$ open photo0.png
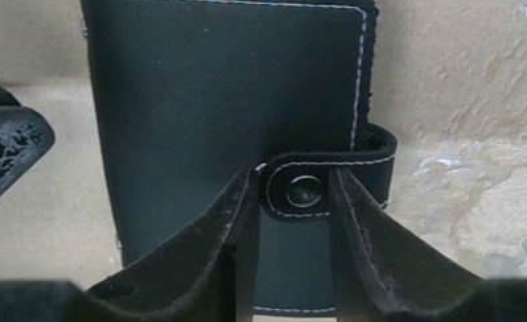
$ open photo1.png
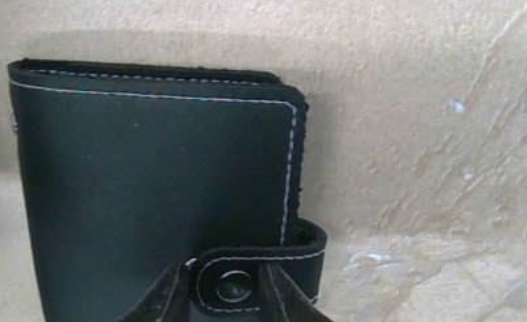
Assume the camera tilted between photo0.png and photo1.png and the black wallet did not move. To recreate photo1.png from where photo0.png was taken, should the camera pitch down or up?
up
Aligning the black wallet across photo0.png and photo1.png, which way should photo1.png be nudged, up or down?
up
